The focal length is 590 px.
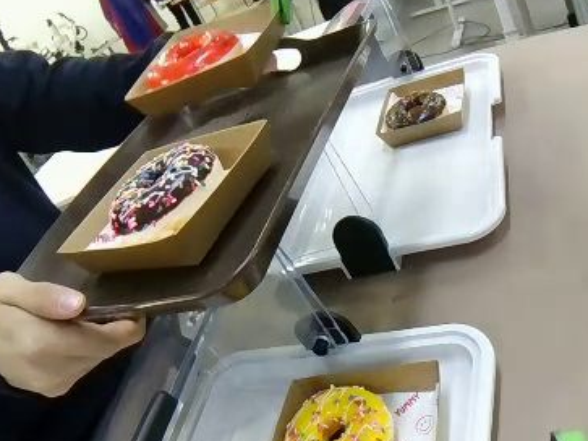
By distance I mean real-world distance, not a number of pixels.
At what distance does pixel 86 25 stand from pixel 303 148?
14.306 feet

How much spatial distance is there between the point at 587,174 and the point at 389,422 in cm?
36.8

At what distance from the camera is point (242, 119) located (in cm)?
48.0

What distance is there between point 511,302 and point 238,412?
0.28 meters

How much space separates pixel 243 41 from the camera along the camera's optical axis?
0.52 meters

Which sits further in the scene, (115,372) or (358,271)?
(115,372)

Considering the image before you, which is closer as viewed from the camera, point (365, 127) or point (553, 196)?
point (553, 196)

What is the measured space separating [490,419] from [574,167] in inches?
13.60

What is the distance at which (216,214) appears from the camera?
34.6cm

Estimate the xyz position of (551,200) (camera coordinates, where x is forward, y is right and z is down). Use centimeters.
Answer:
(59.1, 27.7, -2.6)

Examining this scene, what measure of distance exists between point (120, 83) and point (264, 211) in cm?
49.1

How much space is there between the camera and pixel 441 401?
446mm

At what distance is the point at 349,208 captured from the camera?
2.449 ft

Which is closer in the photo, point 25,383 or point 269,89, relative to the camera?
point 25,383

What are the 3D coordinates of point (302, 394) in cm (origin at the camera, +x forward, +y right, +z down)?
(50.6, 0.5, 15.4)

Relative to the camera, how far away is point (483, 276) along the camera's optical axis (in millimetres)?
556

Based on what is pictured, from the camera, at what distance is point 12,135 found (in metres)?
0.73

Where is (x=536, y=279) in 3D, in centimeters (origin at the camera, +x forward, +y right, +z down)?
(51.7, 22.8, 5.4)

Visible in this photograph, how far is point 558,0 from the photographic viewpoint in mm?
3070

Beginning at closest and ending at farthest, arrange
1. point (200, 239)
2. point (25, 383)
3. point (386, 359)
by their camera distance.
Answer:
point (200, 239) → point (25, 383) → point (386, 359)

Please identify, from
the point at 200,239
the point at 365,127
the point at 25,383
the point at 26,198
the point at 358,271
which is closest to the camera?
the point at 200,239

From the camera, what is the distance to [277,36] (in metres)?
0.54

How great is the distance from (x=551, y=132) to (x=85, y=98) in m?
0.61
